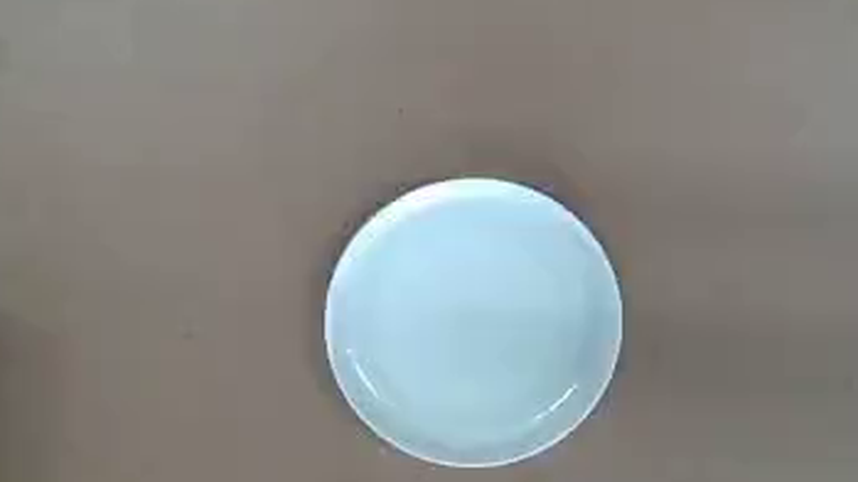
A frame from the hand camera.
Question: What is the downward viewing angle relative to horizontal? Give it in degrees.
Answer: 81 deg.

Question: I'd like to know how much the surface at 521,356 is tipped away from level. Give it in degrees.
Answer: 1 deg.

